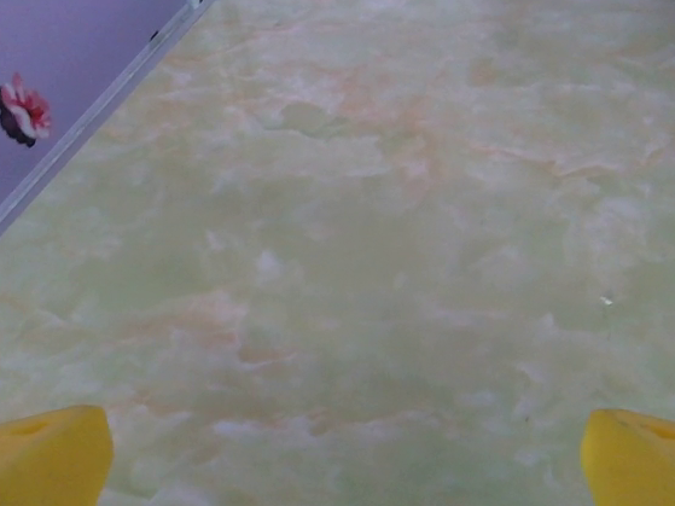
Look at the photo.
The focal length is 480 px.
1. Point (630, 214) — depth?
about 0.21 m
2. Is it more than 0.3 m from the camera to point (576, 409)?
no
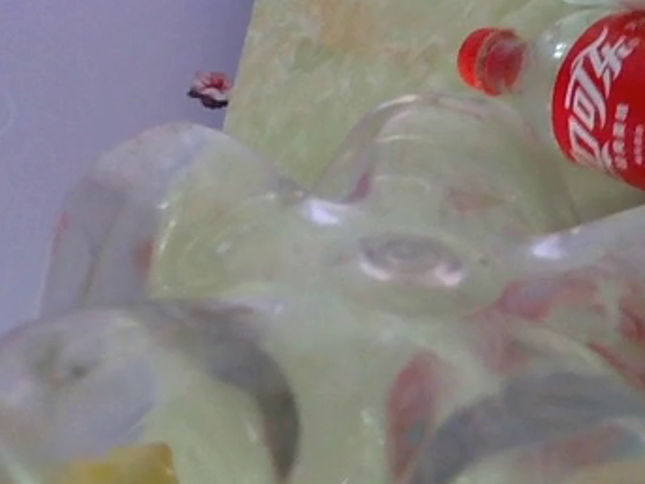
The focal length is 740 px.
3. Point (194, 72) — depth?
about 0.71 m
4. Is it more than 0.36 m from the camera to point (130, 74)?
yes
